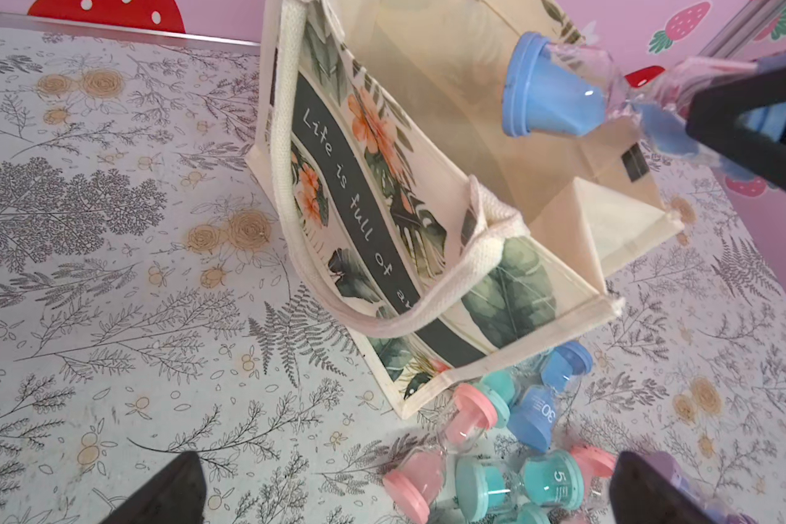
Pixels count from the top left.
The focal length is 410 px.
Lining the jaws up with the bag handle at pixel (x=499, y=224) requires a translation of 37 millimetres to the right and 9 millimetres up.
The depth of the bag handle at pixel (x=499, y=224) is 179 millimetres.
